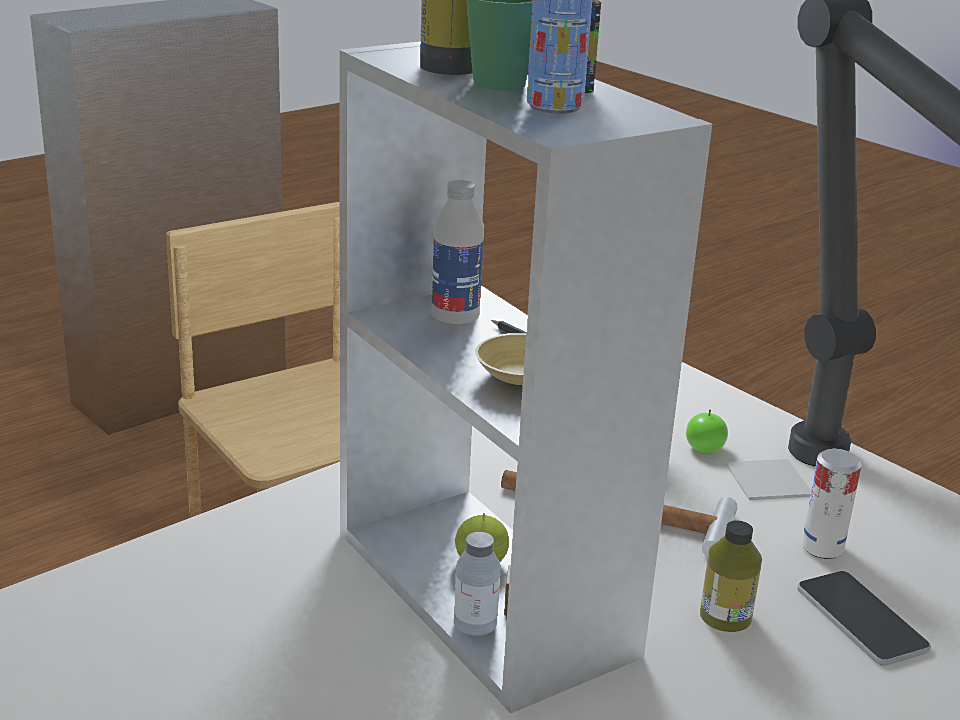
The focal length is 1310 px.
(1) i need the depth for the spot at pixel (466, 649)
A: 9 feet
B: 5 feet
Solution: B: 5 feet
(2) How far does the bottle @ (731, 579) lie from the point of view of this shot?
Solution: 5 feet
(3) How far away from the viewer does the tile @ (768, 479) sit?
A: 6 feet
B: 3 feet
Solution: A: 6 feet
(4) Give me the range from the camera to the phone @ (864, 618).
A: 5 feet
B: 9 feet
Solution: A: 5 feet
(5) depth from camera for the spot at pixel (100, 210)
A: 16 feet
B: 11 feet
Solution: B: 11 feet
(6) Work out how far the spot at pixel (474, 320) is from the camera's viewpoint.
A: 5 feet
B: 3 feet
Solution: A: 5 feet
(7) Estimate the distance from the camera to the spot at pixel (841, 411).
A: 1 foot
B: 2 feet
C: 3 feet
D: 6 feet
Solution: D: 6 feet
